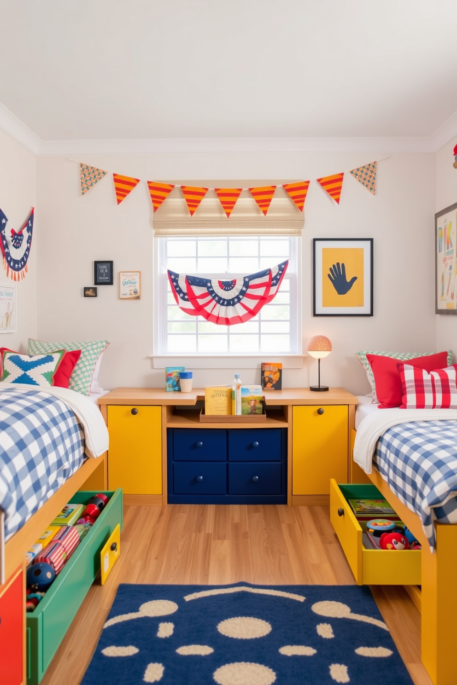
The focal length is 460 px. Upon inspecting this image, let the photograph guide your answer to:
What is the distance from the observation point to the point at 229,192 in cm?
335

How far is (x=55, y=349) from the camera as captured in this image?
3.09 meters

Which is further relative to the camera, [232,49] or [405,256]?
[405,256]

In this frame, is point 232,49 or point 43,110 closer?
point 232,49

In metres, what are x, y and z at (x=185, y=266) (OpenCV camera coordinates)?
(-0.32, -0.58, 3.50)

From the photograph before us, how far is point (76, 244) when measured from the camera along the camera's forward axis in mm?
3406

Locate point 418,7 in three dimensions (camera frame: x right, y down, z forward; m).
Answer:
(0.81, -1.42, 1.96)

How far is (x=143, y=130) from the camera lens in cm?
318

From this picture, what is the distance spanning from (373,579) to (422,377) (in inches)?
46.1

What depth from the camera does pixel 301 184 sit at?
3344 millimetres

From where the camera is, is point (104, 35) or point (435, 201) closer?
point (104, 35)

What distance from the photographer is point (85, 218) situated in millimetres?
3400

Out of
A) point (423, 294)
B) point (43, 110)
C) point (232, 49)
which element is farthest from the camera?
point (423, 294)

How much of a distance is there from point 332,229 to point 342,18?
1.51 metres

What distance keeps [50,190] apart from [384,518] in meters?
3.11

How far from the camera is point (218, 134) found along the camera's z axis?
3240mm

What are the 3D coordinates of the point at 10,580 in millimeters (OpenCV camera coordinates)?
(-653, 713, 1378)

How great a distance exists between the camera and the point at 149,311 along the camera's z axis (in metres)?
3.42

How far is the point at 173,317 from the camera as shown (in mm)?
3521

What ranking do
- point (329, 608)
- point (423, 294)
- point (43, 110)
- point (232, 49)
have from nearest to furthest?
point (329, 608), point (232, 49), point (43, 110), point (423, 294)

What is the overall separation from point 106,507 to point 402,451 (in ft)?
4.56

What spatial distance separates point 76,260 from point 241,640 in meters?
2.69

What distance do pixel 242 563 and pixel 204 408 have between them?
119 cm
